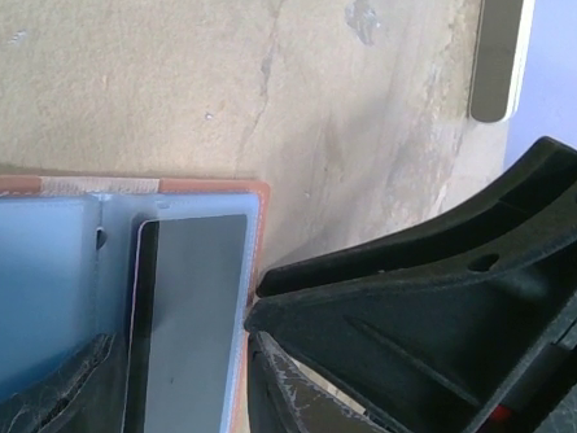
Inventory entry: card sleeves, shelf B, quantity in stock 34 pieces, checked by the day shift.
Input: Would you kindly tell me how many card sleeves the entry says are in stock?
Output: The entry lists 34 pieces in stock.
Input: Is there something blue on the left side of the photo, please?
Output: Yes, there is a blue item at the left.
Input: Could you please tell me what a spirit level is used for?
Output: A spirit level is used to check whether a surface is level or upright.
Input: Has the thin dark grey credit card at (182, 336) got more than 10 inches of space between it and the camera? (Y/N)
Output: N
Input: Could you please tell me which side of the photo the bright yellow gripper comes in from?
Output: The right, but it's black.
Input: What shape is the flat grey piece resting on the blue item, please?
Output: It is roughly rectangular.
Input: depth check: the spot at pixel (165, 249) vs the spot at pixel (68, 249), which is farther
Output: the spot at pixel (165, 249)
